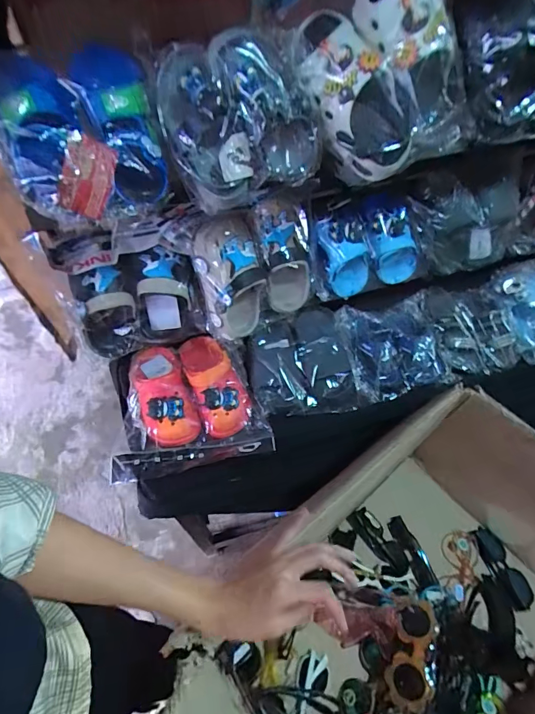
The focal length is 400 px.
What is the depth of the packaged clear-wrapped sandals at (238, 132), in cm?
41.3
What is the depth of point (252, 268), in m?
0.565
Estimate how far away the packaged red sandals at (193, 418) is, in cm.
63.0
